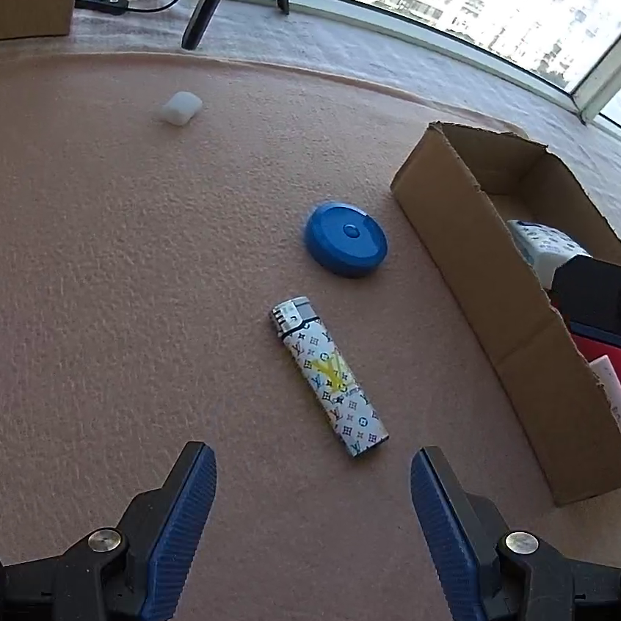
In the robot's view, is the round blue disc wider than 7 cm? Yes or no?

no

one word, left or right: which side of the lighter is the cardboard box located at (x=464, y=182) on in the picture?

right

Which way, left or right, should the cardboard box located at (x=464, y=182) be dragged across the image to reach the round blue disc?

left

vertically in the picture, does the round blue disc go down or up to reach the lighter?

down

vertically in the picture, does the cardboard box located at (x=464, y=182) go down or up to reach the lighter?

down

